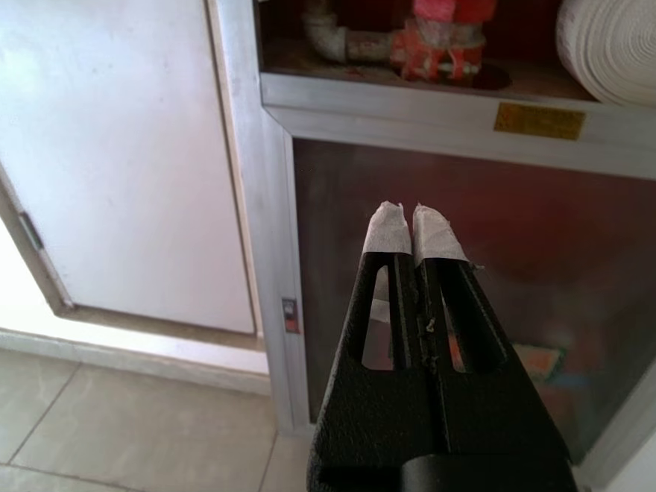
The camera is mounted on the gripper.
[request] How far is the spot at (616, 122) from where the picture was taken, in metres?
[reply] 0.492
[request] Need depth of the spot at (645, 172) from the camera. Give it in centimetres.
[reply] 51.9
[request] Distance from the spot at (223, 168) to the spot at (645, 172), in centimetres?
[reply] 69.9
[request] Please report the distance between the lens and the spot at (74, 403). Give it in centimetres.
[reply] 134.7
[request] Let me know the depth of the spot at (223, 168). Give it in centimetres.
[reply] 93.3
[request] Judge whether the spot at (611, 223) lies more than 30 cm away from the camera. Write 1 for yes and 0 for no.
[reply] 1
